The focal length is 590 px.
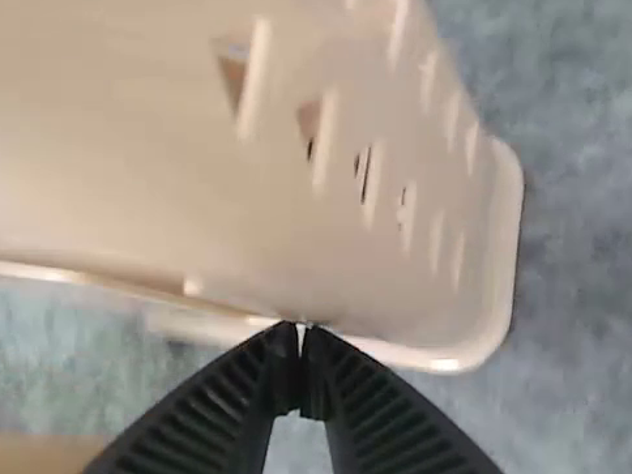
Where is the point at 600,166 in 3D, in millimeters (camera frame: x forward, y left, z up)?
(173, -83, 21)

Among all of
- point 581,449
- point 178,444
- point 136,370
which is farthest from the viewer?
point 136,370

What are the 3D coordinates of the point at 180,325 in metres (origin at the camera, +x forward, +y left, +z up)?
(0.227, 0.052, -0.034)

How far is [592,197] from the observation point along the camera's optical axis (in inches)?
6.79

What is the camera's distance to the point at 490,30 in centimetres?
20.1

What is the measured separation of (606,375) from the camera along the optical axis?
0.530 ft

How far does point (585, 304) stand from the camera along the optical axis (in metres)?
0.168

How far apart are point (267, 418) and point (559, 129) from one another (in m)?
0.128

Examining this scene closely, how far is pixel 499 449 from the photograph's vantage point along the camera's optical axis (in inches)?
6.77

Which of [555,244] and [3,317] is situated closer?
[555,244]

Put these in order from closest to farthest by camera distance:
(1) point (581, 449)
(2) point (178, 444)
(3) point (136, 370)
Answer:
(2) point (178, 444) < (1) point (581, 449) < (3) point (136, 370)

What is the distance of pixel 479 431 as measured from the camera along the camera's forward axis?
17.6 cm

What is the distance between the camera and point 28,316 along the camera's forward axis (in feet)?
0.915

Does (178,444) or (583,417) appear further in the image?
(583,417)

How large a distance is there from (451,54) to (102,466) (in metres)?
0.173

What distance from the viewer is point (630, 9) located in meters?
0.178

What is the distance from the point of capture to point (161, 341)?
0.766ft

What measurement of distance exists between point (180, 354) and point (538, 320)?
0.428 ft

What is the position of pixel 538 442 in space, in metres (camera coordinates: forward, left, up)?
(0.167, -0.063, -0.058)

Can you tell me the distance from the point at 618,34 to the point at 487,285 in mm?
85

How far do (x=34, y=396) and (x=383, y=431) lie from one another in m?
0.220

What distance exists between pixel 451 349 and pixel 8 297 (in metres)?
0.218

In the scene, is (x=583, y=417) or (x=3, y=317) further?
(x=3, y=317)
